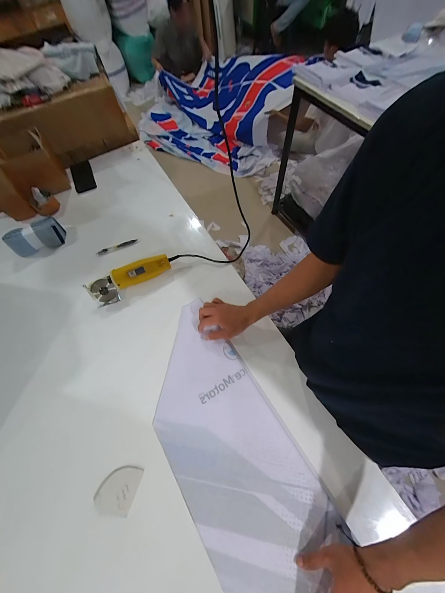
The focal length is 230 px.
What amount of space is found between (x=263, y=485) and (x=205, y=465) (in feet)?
0.41

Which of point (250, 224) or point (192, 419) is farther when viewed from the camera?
point (250, 224)

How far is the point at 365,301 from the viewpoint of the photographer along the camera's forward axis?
1.180ft

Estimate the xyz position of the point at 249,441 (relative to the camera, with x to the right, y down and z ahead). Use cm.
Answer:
(6.2, 32.5, 49.1)

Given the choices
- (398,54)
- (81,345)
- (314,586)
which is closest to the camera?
(314,586)

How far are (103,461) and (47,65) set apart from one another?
1389 millimetres

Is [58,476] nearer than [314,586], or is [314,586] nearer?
[314,586]

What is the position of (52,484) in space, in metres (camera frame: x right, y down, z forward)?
(-0.367, 0.408, 0.480)

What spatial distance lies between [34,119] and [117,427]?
1.07 m

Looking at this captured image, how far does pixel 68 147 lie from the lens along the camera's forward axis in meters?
0.94

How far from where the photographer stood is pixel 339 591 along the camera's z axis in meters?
0.34

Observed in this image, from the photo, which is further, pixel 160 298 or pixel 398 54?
pixel 398 54

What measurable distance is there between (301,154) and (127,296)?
199.5 cm

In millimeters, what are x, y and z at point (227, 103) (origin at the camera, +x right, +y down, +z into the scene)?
(54, -1804, 2176)

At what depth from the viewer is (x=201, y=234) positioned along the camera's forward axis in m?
0.77

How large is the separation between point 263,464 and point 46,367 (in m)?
0.59

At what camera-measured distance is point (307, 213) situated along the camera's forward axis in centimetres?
152.9

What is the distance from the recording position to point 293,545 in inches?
16.07

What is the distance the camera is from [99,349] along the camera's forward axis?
61.5 centimetres

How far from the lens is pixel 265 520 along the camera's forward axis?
429 mm

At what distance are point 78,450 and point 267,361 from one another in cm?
48.6

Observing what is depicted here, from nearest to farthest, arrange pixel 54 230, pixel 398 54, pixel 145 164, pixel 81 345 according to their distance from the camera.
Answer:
1. pixel 81 345
2. pixel 54 230
3. pixel 145 164
4. pixel 398 54

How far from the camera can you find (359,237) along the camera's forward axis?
13.08 inches
